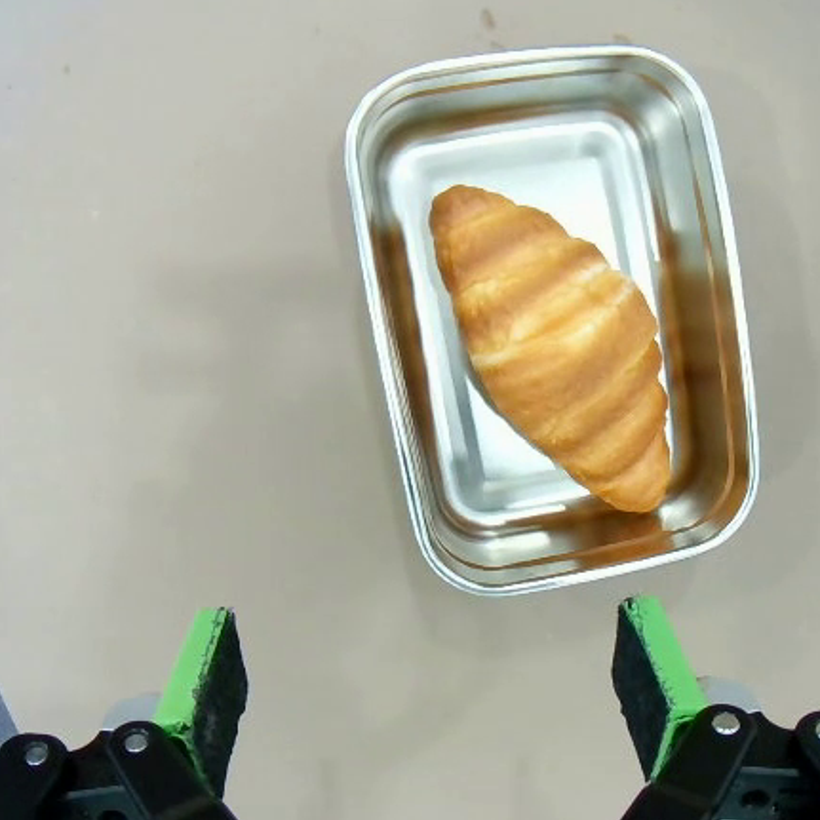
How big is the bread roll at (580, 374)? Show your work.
Real span: about 14.4 cm
Endpoints: (488, 190), (648, 510)
Apparent span = sqrt((648 - 488)^2 + (510 - 190)^2) = 358 px
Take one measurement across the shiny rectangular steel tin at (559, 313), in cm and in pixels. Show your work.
Real span: about 13.9 cm
Endpoints: (376, 343), (739, 285)
Apparent span = sqrt((739 - 376)^2 + (343 - 285)^2) = 368 px
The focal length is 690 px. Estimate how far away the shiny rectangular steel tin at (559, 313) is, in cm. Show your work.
Depth = focal length * real span / apparent span = 690 * 13.9 / 368 = 26.1 cm
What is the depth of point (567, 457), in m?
0.27
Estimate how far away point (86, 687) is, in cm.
30.7
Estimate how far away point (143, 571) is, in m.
0.30
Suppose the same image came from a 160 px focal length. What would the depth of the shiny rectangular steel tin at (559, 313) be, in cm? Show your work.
Depth = focal length * real span / apparent span = 160 * 13.9 / 368 = 6.0 cm
